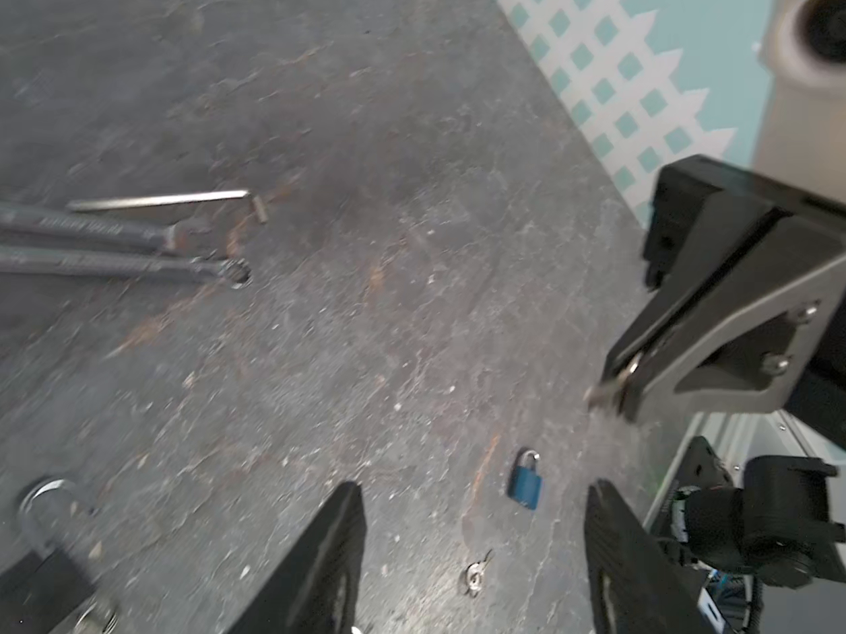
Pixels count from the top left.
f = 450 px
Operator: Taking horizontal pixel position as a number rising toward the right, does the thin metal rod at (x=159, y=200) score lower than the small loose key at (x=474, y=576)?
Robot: yes
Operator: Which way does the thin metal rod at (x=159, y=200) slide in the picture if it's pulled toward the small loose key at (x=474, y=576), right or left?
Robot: right
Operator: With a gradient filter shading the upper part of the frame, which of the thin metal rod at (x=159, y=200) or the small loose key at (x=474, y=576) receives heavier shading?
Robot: the thin metal rod
